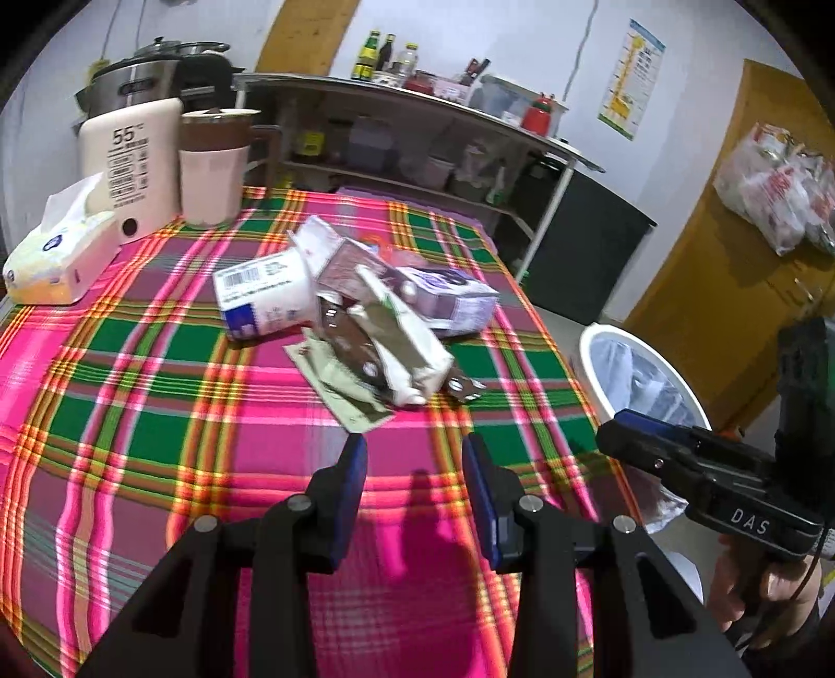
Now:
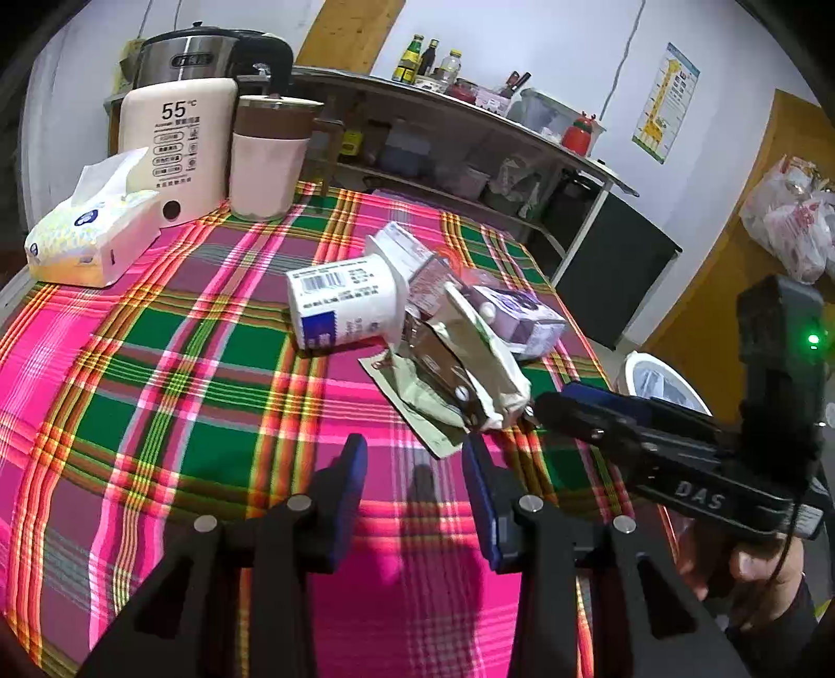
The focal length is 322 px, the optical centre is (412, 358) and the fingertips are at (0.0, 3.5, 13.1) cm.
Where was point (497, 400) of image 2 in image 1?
[412, 375]
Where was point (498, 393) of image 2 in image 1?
[412, 368]
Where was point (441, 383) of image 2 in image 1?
[351, 361]
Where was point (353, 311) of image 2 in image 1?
[270, 301]
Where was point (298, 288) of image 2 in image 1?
[220, 285]
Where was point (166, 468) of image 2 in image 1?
[117, 452]
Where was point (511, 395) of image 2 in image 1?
[422, 368]
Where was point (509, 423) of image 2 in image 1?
[431, 398]
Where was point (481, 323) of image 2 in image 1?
[392, 301]
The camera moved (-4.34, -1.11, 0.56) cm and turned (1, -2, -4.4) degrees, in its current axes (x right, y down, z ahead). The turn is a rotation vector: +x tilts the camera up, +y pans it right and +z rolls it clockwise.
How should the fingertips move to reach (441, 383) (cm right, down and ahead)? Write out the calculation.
In image 1: (351, 361)
Lens distortion: small
Corrected for the turn = (351, 361) rotated by (-1, 2, 4.4) degrees = (362, 362)
Parallax in x = 362 - 441 = -79 px
Pixels from centre = 362 - 412 = -50 px
Depth = (focal length · move right - pixels from centre · move ahead) / parallax = (322 · (-4.34) - (-50) · 0.56) / (-79) = (-1397.48 - (-28)) / (-79) = -1369.48 / (-79) = 17.3 cm
Right of the camera = (x - centre x) · depth / focal length = (441 - 412) · 17.3 / 322 = 1.6 cm
Down from the camera = (y - centre y) · depth / focal length = (383 - 358) · 17.3 / 322 = 1.3 cm
From the fingertips = (right, down, depth) - fingertips = (1.6, 1.3, 17.3) - (0.0, 3.5, 13.1) = (1.6, -2.2, 4.2) cm
If I closed now, would that point be between the fingertips? no
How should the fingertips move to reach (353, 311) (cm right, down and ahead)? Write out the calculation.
In image 1: (270, 301)
Lens distortion: too large to triangulate
Estimated depth ≈ 17.3 cm
Right of the camera = (x - centre x) · depth / focal length = (353 - 412) · 17.3 / 322 = -3.2 cm
Down from the camera = (y - centre y) · depth / focal length = (311 - 358) · 17.3 / 322 = -2.5 cm
From the fingertips = (right, down, depth) - fingertips = (-3.2, -2.5, 17.3) - (0.0, 3.5, 13.1) = (-3.2, -6.0, 4.2) cm
If I closed now, would that point be between the fingertips? no
